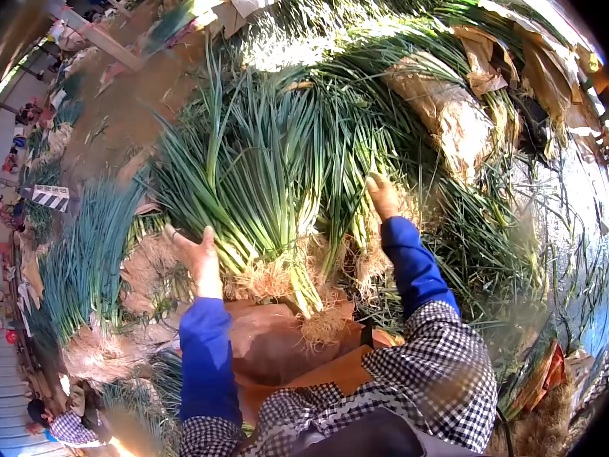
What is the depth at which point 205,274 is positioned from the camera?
414mm

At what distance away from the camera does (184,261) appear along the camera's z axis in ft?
1.449

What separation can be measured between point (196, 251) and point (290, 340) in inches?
10.63

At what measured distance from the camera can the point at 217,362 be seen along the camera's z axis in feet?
1.142

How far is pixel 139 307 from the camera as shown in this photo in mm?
664

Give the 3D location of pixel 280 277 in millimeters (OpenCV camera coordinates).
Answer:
(-56, 115, 546)

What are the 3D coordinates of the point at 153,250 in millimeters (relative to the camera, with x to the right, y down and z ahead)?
(-483, 69, 639)

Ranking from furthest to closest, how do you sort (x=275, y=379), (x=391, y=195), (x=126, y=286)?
(x=126, y=286), (x=391, y=195), (x=275, y=379)

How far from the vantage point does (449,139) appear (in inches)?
24.47

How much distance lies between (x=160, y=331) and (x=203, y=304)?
1.674 ft

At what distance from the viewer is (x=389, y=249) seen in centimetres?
51.2

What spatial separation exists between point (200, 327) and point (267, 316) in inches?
7.22

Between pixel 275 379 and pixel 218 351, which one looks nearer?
pixel 218 351

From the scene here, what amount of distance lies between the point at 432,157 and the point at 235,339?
807mm

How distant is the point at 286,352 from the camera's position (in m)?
0.434

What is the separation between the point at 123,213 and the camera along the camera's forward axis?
671mm

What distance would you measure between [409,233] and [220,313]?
0.424 m

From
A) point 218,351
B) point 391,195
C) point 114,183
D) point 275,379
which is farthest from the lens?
point 114,183

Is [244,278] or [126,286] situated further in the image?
[126,286]

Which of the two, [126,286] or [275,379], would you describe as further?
[126,286]

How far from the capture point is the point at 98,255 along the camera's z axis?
0.630 metres

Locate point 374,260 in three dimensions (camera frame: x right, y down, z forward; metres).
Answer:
(0.203, 0.091, 0.651)

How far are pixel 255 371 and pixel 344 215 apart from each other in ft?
1.596
